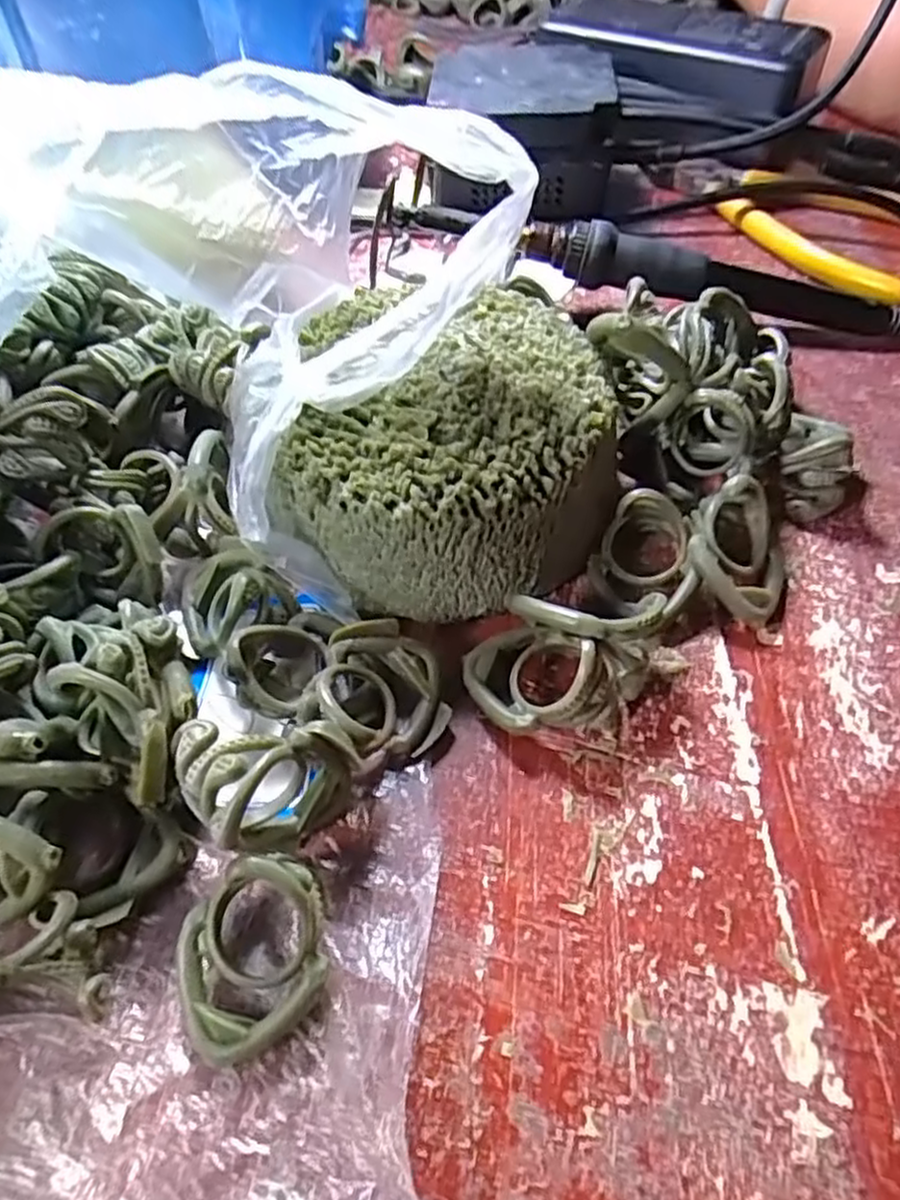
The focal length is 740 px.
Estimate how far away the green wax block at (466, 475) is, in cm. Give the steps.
Opposite edges: (273, 462), (615, 462)
True span ≈ 9.8 cm
Span in pixels = 615 - 273 = 342 px
Depth = focal length * true span / span in pixels = 740 * 9.8 / 342 = 21.2 cm
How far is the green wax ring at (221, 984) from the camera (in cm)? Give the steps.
Opposite edges: (251, 855), (251, 1060)
True span ≈ 4.0 cm
Span in pixels = 1060 - 855 = 205 px
Depth = focal length * true span / span in pixels = 740 * 4.0 / 205 = 14.4 cm
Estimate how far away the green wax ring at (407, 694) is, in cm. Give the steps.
Opposite edges: (391, 619), (391, 761)
True span ≈ 3.5 cm
Span in pixels = 761 - 619 = 142 px
Depth = focal length * true span / span in pixels = 740 * 3.5 / 142 = 18.2 cm
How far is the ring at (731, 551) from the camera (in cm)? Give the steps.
Opposite edges: (724, 482), (763, 628)
True span ≈ 4.2 cm
Span in pixels = sqrt((763 - 724)^2 + (628 - 482)^2) = 151 px
Depth = focal length * true span / span in pixels = 740 * 4.2 / 151 = 20.6 cm
